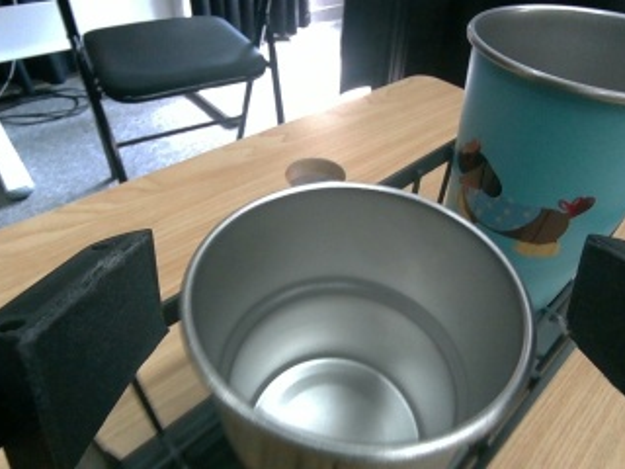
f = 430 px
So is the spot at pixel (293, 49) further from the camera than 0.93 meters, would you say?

Yep

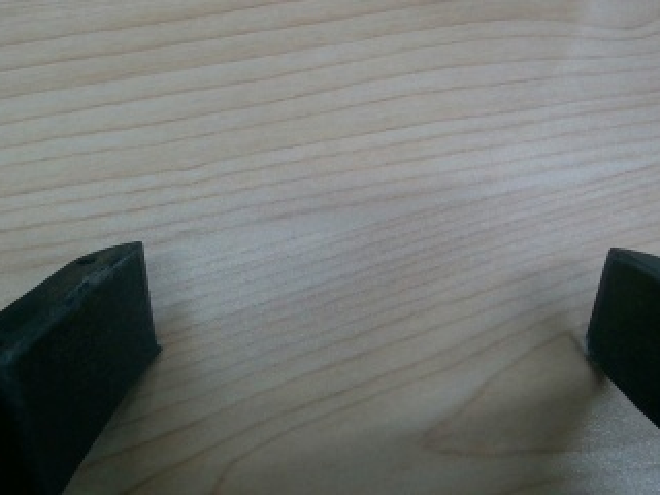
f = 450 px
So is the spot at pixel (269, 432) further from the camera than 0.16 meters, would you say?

Nope

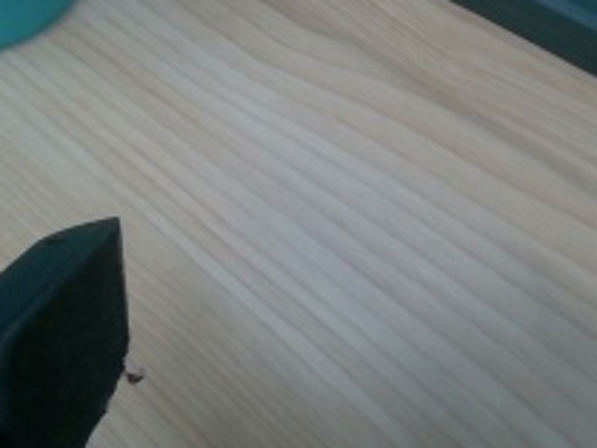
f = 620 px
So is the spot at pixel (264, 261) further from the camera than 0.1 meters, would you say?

Yep

